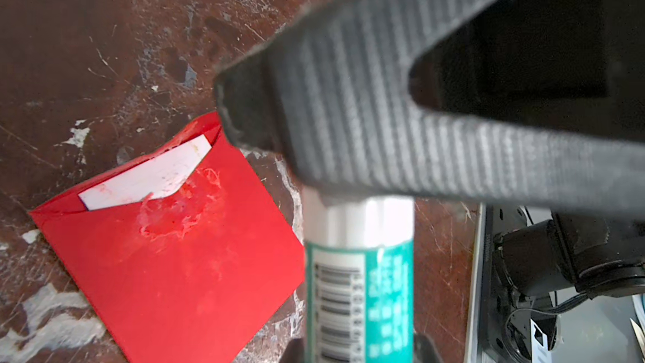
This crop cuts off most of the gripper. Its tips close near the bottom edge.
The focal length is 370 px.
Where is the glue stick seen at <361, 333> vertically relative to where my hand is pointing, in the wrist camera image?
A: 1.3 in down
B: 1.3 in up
B
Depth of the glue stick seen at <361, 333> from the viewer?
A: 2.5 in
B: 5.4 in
A
